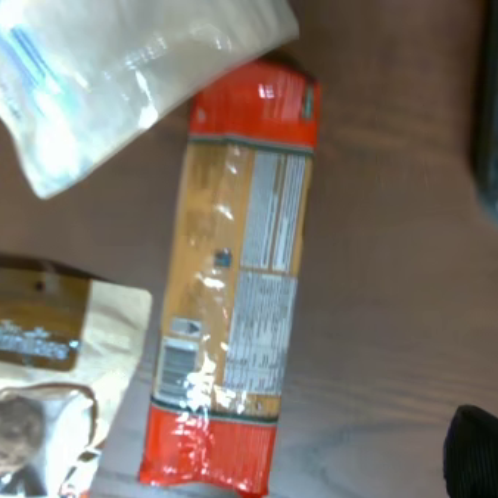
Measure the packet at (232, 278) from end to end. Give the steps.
True size ≈ 27.7 cm
Edge pixels: (204, 481), (263, 62)
Size in the image = √((263 - 204)² + (481 - 62)²) = 423 px
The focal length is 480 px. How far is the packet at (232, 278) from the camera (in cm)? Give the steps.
Distance = focal length × true size / size in the image = 480 × 27.7 / 423 = 31.4 cm
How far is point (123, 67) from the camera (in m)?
0.31
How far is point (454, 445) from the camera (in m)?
0.09
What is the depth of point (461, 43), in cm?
32.7
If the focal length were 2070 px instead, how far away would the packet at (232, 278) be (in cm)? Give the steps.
Distance = focal length × true size / size in the image = 2070 × 27.7 / 423 = 135.6 cm
